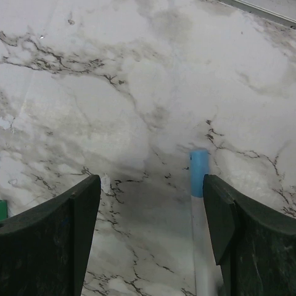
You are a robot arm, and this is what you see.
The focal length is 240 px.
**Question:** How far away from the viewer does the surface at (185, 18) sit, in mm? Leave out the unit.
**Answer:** 163

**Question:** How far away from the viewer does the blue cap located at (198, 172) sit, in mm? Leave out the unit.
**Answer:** 161

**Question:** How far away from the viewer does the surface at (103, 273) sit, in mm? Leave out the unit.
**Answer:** 174

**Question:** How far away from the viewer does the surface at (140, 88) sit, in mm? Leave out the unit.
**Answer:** 167

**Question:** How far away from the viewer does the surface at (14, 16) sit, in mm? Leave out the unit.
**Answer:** 173

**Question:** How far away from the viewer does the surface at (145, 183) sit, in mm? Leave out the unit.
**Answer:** 169

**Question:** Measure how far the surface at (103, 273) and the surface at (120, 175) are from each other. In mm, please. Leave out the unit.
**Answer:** 72

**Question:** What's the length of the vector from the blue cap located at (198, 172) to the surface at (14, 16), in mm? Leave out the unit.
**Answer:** 166

